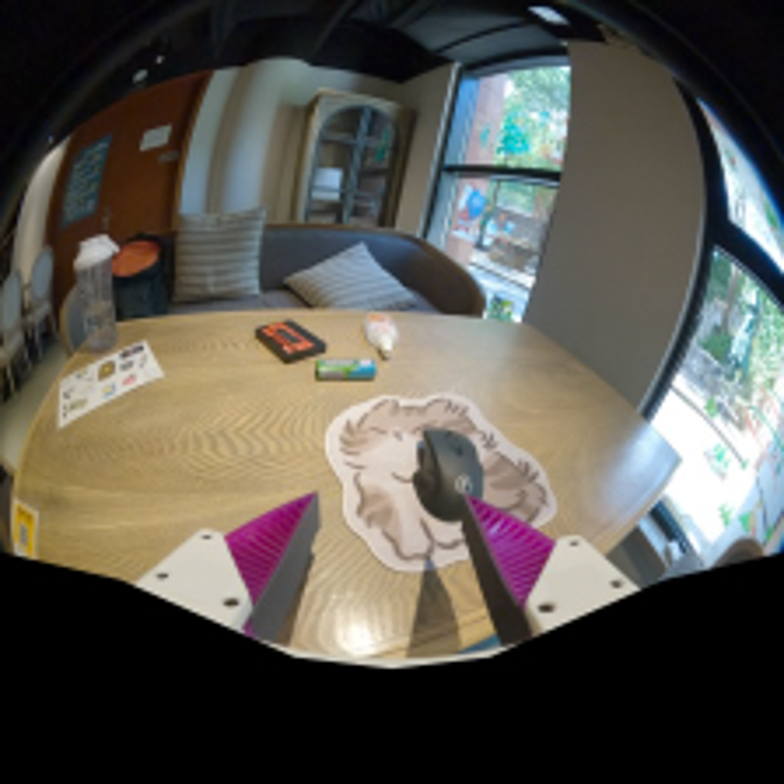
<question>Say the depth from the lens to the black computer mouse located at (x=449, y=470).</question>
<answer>approx. 28.1 cm</answer>
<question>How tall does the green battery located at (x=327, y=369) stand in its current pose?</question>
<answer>approx. 2.1 cm</answer>
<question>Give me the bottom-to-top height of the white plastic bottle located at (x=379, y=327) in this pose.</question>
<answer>approx. 2.5 cm</answer>
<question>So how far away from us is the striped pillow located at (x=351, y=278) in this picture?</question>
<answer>approx. 130.0 cm</answer>
